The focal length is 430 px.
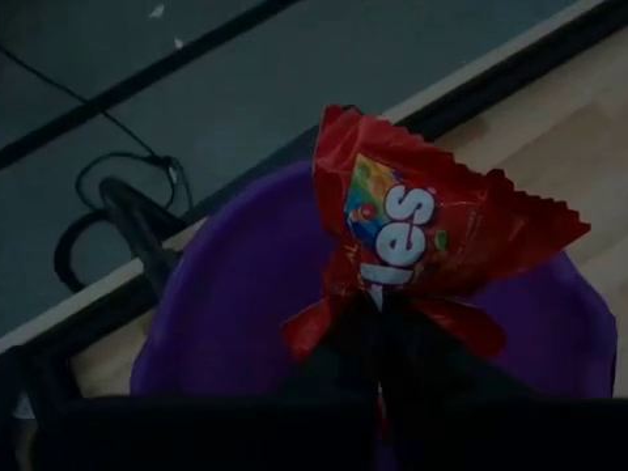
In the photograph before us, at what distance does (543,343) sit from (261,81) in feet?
4.440

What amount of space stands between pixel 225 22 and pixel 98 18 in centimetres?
49.1

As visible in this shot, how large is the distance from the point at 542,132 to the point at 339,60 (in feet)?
3.750

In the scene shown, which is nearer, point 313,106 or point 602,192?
point 602,192

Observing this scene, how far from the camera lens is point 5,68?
159.2 centimetres

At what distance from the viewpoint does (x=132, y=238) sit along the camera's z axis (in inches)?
11.77

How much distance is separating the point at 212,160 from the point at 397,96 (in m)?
0.596

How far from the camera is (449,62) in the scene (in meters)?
1.274

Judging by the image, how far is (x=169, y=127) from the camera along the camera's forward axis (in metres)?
1.390

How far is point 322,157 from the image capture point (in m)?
0.104

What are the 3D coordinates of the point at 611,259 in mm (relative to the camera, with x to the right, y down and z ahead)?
(202, 16, 271)

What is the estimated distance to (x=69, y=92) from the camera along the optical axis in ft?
4.934

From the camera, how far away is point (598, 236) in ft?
0.910

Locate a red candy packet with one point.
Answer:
[425,229]

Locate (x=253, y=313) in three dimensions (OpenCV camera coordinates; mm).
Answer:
(-30, 39, 215)

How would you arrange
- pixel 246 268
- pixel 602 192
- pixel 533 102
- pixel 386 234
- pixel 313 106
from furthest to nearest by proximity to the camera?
pixel 313 106 → pixel 533 102 → pixel 602 192 → pixel 246 268 → pixel 386 234

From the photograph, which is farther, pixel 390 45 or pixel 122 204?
pixel 390 45

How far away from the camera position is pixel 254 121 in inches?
52.70
